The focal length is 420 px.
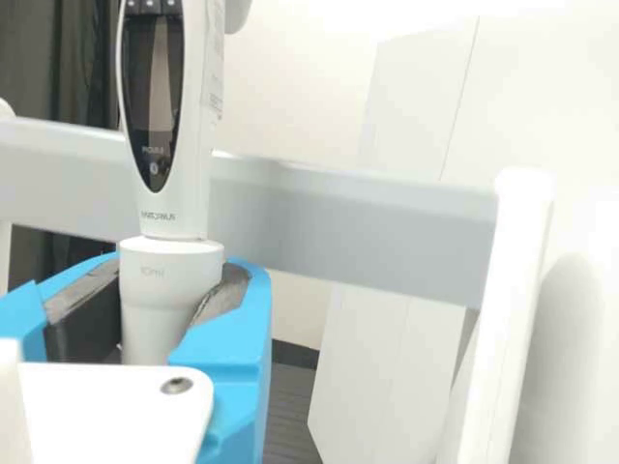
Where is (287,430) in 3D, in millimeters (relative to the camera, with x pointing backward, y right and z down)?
(-588, -36, 276)

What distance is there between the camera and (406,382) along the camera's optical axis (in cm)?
32.4

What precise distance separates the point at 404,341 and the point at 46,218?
254 millimetres

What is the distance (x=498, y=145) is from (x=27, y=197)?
259 millimetres

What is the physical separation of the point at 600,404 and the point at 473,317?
67 mm

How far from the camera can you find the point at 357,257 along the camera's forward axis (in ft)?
0.625

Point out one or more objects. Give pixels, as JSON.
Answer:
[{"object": "pipette", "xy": [171, 212]}]

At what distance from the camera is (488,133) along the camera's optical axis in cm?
26.3

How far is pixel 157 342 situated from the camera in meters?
0.108

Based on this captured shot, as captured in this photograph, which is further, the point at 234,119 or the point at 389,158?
the point at 234,119

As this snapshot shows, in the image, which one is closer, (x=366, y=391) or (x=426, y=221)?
(x=426, y=221)

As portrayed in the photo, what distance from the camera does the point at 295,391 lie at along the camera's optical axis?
68.3cm

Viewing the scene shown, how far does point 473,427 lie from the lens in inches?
7.07

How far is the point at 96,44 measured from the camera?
104.3cm

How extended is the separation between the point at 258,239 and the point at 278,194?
0.023 metres

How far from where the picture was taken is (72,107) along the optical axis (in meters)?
1.030

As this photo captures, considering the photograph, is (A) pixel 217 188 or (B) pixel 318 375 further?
(B) pixel 318 375

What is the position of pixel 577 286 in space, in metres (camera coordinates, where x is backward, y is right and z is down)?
(-0.205, 0.127, 0.026)
